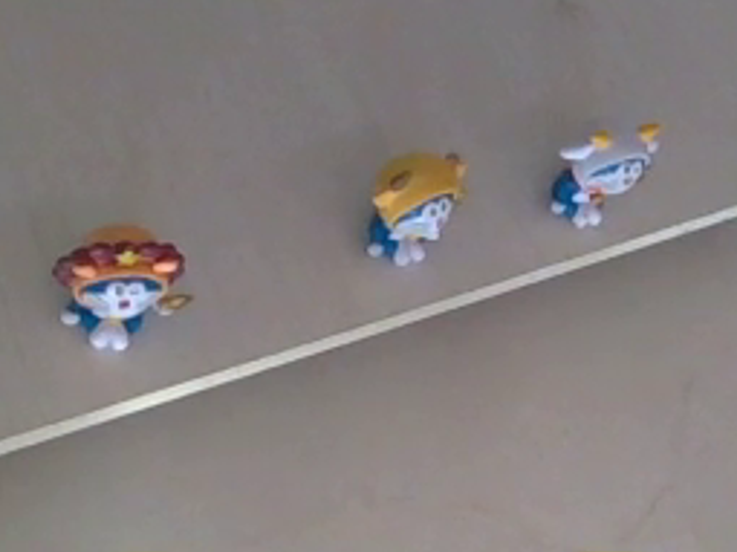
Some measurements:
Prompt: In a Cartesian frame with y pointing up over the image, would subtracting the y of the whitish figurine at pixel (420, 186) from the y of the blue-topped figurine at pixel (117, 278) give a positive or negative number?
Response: negative

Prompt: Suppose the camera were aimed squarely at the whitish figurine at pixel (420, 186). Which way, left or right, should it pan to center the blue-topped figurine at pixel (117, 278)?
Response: left

